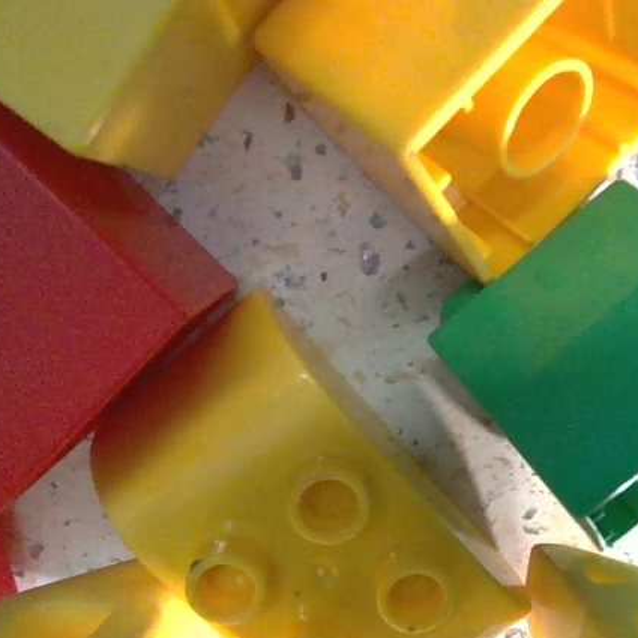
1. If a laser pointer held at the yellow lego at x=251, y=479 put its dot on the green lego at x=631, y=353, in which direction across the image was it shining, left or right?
right
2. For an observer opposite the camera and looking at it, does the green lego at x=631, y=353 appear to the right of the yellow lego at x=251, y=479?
no
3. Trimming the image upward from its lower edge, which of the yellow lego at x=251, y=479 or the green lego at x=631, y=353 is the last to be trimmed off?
the green lego
